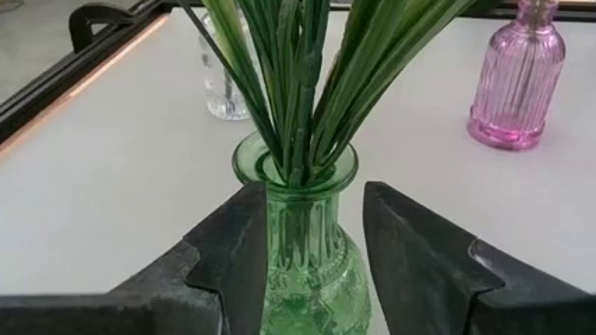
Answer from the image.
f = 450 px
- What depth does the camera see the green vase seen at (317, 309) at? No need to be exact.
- 19 centimetres
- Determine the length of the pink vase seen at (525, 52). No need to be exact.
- 12 centimetres
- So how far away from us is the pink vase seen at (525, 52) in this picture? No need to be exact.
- 38 centimetres
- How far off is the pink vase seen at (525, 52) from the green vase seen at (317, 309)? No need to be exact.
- 30 centimetres
